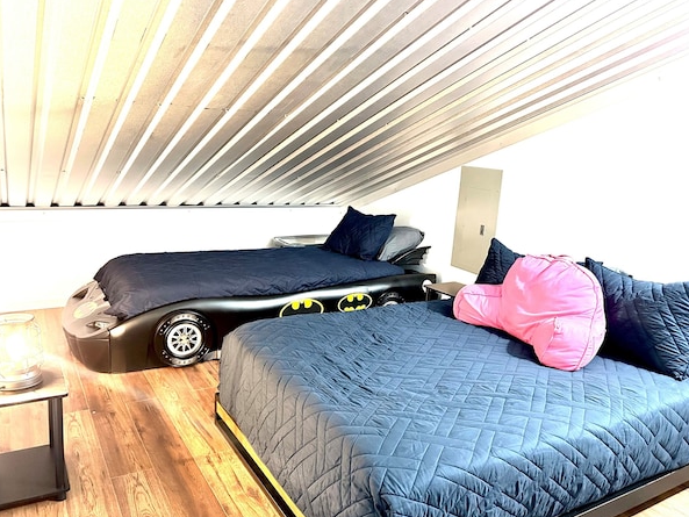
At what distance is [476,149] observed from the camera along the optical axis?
13.0 feet

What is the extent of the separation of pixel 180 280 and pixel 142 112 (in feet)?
3.54

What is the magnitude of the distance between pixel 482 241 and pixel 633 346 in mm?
1526

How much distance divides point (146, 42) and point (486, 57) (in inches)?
57.2

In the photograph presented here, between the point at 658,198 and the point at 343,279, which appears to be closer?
the point at 658,198

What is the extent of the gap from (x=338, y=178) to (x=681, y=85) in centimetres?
244

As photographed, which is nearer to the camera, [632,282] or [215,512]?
[215,512]

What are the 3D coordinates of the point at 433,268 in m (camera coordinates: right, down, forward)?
(0.68, 0.08, 4.57)

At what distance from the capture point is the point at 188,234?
4947 mm

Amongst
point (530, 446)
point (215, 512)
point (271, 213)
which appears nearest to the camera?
point (530, 446)

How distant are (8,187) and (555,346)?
135 inches

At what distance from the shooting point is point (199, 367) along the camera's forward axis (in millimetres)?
3607

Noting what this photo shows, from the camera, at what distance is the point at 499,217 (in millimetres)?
3870

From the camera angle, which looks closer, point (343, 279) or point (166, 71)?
point (166, 71)

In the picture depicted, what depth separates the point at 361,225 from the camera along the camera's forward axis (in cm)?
454

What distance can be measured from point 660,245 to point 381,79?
160cm

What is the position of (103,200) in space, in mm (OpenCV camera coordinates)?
(-1791, -433, 4485)

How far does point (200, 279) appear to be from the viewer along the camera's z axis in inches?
145

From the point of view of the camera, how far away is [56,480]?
2308 mm

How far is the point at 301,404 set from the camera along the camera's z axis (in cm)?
215

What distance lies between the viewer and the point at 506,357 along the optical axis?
8.77 ft

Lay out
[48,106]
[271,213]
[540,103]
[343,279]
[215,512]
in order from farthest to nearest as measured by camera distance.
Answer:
[271,213] > [343,279] > [540,103] > [48,106] > [215,512]

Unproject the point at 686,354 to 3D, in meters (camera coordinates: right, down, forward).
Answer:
(1.43, 0.40, 2.51)
